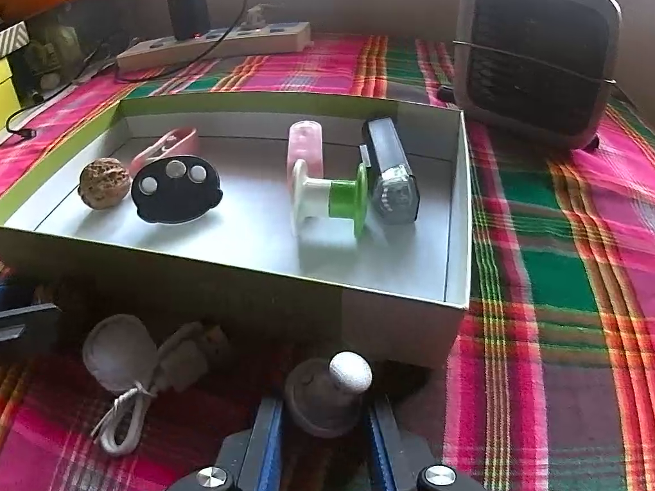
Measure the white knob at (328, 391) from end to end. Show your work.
Real size ≈ 2.4 cm
Edge pixels: (322, 358), (338, 436)
Size in the image = √((338 - 322)² + (436 - 358)²) = 80 px
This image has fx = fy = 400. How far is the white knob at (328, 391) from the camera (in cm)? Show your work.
Depth = focal length × real size / size in the image = 400 × 2.4 / 80 = 12.0 cm
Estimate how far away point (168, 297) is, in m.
0.145
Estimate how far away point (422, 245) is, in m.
0.173
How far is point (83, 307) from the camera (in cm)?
15.3
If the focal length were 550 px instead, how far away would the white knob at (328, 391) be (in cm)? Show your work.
Depth = focal length × real size / size in the image = 550 × 2.4 / 80 = 16.5 cm
